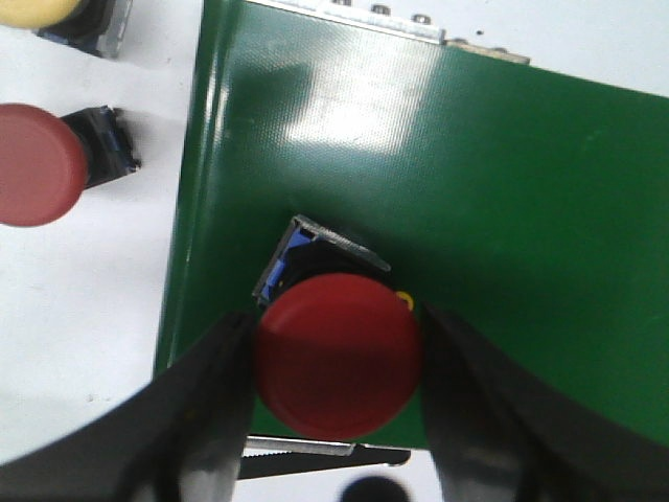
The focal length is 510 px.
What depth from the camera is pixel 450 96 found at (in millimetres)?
175

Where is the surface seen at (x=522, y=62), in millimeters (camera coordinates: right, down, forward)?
(64, -56, 176)

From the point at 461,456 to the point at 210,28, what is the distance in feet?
0.458

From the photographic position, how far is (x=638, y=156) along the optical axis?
0.619ft

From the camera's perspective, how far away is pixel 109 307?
0.806 ft

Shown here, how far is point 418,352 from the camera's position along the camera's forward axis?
0.121 m

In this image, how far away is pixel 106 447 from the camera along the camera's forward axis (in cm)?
6.5

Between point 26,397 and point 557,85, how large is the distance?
0.890 feet

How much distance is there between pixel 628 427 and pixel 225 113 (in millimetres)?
205

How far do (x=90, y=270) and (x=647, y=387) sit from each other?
0.248 metres

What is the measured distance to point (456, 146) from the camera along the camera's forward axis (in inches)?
7.06

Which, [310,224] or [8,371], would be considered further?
[8,371]

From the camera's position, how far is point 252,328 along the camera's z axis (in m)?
0.121

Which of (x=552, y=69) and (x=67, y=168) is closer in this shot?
(x=67, y=168)

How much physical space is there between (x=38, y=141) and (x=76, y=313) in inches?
4.53

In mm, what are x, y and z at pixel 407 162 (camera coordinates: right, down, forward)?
(25, -23, 179)

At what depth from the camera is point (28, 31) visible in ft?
0.705

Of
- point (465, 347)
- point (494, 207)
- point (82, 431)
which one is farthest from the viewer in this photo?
point (494, 207)

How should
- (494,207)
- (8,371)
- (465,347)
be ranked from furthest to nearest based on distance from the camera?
(8,371), (494,207), (465,347)

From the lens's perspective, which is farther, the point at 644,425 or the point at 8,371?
the point at 8,371

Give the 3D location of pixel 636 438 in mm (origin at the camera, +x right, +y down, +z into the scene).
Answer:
(40, 28, 69)

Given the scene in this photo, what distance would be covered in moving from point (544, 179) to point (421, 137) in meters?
0.048

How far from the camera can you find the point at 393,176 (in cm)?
17.9
